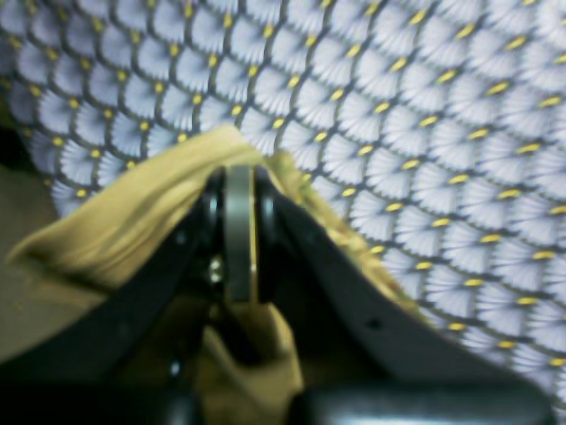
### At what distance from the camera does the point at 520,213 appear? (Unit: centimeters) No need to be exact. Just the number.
20

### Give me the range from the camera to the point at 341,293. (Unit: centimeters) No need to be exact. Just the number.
7

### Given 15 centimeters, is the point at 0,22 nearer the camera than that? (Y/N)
N.

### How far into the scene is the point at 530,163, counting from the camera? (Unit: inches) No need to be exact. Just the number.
8

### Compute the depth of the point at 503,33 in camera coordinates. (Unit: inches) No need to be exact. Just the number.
8

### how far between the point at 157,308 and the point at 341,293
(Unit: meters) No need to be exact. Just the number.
0.04

